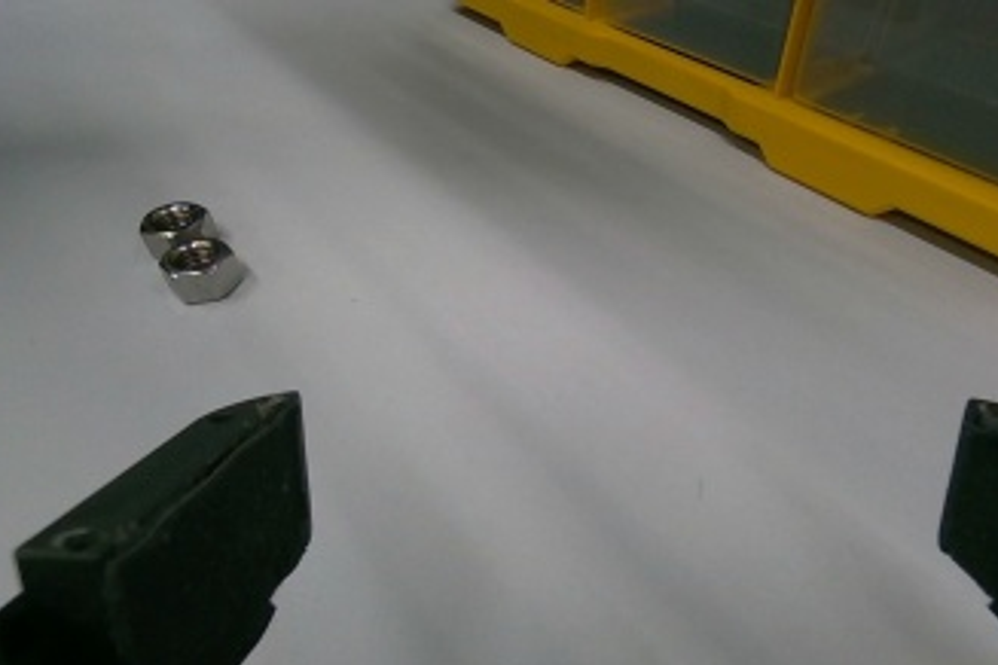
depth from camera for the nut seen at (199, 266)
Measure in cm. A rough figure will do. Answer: Approx. 22cm
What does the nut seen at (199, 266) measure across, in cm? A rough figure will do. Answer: Approx. 2cm
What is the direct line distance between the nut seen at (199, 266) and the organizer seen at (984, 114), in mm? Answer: Approx. 268mm
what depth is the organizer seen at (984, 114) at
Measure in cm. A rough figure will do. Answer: Approx. 22cm
